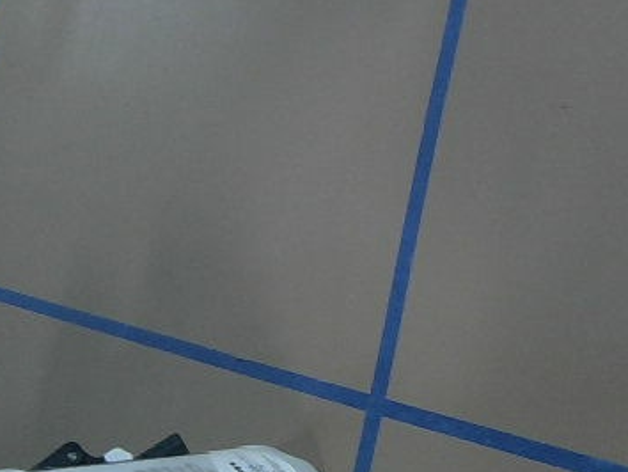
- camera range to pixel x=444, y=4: 49 centimeters.
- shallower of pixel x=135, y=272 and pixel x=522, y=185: Pixel x=522, y=185.
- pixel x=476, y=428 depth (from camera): 44 centimeters.
